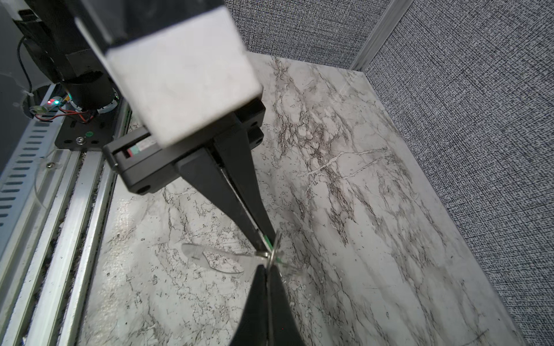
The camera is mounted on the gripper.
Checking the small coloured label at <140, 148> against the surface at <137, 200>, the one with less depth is the small coloured label at <140, 148>.
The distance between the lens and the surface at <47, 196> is 27.5 cm.
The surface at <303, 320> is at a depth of 28.4 cm.
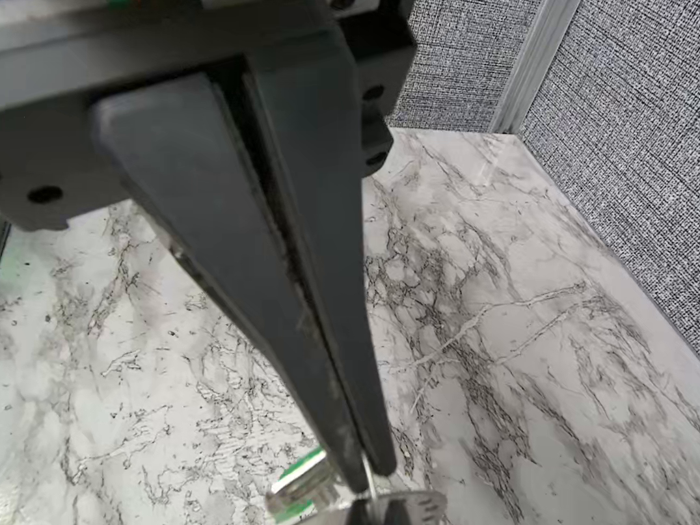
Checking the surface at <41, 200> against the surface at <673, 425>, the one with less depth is the surface at <41, 200>.
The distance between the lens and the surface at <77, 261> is 42.4 cm.
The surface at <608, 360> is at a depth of 45.7 cm.
